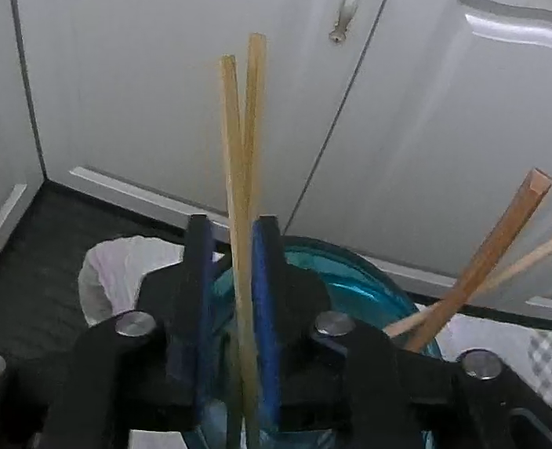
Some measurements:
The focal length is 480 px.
Less than 10 inches from the camera: is that where point (429, 74) is? Answer yes or no. -> no
Estimate the true distance between point (285, 107) and point (84, 35). No need to be exact. Don't use digits. -> eleven inches
Which of point (387, 30) or point (117, 64) is the shorter distance from the camera? -> point (387, 30)
Using depth, how far is point (117, 64) from point (381, 96)? No need to be exact. Don't use digits. -> thirteen inches
Find the distance between point (84, 35) and the camera. No need to be exact. Don't use digits. -> twenty-two inches
